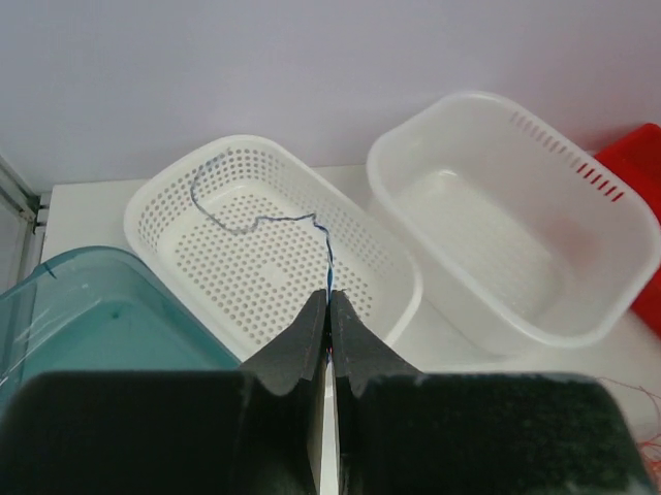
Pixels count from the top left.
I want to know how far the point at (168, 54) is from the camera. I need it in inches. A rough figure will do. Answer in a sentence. From the viewpoint of this photo, the point at (168, 54) is 18 inches away.
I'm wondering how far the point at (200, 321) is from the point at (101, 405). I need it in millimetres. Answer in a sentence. The distance of the point at (101, 405) from the point at (200, 321) is about 428 millimetres.
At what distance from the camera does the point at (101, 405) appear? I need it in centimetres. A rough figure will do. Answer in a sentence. The point at (101, 405) sits 3 centimetres from the camera.
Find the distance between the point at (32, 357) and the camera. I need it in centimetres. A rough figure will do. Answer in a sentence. In this image, the depth of the point at (32, 357) is roughly 50 centimetres.
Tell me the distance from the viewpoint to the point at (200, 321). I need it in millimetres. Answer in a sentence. From where the picture was taken, the point at (200, 321) is about 443 millimetres away.
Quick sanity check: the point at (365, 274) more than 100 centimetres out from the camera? No.
